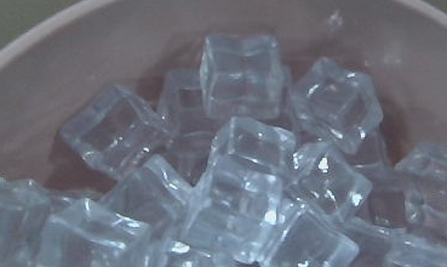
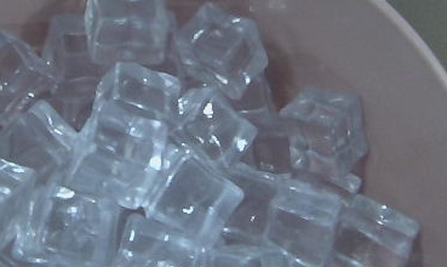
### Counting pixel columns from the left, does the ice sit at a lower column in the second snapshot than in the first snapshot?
Yes.

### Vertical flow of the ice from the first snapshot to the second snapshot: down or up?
Up.

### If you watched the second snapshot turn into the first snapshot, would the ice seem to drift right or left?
Right.

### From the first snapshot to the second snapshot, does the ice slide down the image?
No.

